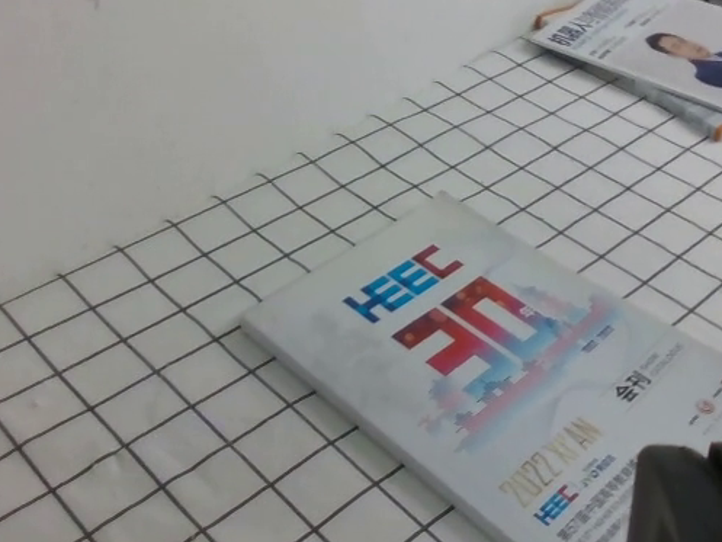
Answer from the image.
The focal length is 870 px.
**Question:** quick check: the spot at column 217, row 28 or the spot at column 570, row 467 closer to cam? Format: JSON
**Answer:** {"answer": "spot at column 570, row 467"}

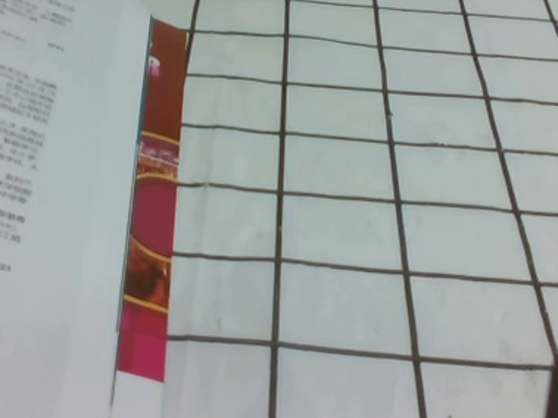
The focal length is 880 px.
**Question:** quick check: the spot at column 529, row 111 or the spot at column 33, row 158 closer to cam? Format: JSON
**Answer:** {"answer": "spot at column 33, row 158"}

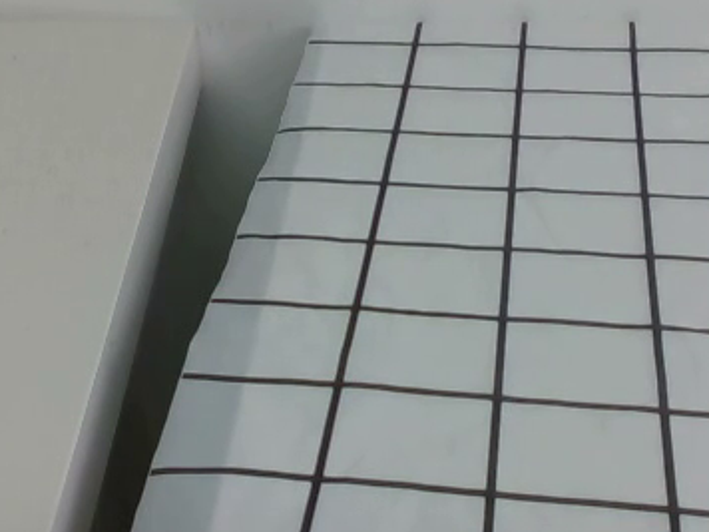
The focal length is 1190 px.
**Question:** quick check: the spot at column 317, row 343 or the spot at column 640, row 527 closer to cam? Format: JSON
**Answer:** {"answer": "spot at column 640, row 527"}

